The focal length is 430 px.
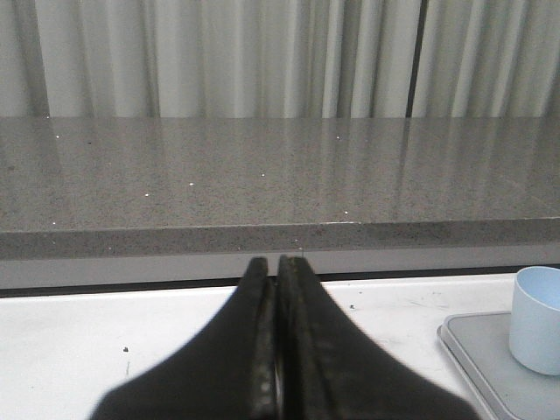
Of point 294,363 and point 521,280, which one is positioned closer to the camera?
point 294,363

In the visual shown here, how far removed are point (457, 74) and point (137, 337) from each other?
1114mm

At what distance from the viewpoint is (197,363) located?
2.67 inches

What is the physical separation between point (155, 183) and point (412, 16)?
849mm

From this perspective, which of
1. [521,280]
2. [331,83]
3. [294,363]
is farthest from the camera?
[331,83]

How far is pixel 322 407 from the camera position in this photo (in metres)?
0.061

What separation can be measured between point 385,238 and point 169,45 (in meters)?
0.807

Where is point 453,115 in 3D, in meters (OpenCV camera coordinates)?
(0.510, -0.220, 1.272)

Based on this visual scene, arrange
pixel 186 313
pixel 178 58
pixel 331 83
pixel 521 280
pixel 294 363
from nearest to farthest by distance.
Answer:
1. pixel 294 363
2. pixel 521 280
3. pixel 186 313
4. pixel 178 58
5. pixel 331 83

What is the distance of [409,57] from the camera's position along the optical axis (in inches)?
47.30

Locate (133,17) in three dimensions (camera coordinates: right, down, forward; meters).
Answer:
(-0.375, -0.442, 1.102)

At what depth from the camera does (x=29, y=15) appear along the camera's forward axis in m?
1.077

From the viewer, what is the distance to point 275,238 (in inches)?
23.26

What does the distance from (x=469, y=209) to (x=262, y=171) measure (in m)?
0.346

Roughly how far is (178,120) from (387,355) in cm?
112.1

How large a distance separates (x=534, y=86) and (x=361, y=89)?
53.3 centimetres

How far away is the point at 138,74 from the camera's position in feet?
3.785

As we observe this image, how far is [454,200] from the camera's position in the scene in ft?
2.190

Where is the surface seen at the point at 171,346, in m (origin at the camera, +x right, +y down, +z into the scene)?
(-0.126, 0.181, 0.502)

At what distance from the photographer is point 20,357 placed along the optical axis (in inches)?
18.96

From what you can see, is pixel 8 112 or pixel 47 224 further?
pixel 8 112

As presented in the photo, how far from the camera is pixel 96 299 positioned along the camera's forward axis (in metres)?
0.579

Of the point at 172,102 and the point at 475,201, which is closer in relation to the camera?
the point at 475,201
